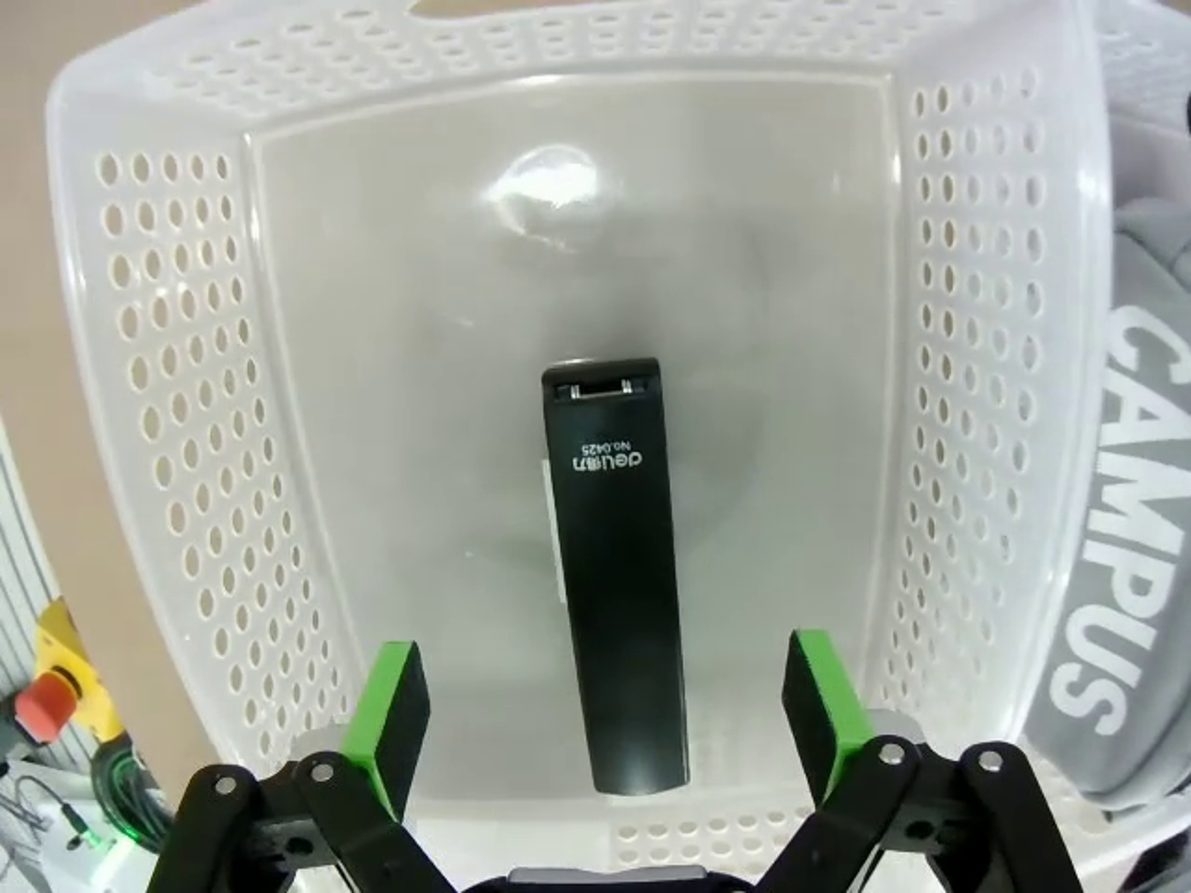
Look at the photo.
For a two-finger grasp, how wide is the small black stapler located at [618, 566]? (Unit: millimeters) Best guess: 28 millimeters.
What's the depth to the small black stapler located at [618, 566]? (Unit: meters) Maybe 0.162 meters.
